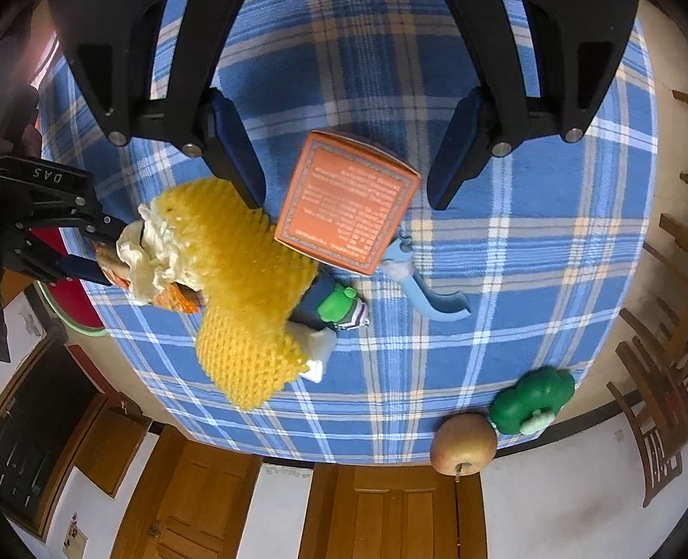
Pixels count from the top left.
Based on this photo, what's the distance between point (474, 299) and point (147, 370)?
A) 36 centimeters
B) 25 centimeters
A) 36 centimeters

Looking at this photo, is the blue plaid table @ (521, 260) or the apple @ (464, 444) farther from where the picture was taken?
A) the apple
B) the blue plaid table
A) the apple

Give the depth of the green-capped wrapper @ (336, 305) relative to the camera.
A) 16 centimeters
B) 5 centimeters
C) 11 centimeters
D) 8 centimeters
A) 16 centimeters

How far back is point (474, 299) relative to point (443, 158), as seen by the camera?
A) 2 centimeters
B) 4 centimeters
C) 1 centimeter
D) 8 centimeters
D) 8 centimeters

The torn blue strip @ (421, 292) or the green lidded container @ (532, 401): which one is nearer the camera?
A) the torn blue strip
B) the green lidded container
A) the torn blue strip

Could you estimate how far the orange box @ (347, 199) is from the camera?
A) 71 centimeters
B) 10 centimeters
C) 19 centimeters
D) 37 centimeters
B) 10 centimeters

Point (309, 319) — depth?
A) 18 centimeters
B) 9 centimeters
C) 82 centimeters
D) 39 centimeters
A) 18 centimeters

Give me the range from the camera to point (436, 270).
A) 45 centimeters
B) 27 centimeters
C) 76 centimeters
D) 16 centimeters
D) 16 centimeters

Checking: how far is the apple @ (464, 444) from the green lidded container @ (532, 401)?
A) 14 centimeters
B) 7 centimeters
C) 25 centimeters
B) 7 centimeters

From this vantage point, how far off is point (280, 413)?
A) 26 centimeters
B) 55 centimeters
A) 26 centimeters

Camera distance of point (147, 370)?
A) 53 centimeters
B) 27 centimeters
B) 27 centimeters

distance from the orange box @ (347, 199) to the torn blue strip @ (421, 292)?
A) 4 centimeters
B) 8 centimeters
B) 8 centimeters

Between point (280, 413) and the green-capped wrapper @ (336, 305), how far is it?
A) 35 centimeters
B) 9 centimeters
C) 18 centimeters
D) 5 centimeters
C) 18 centimeters

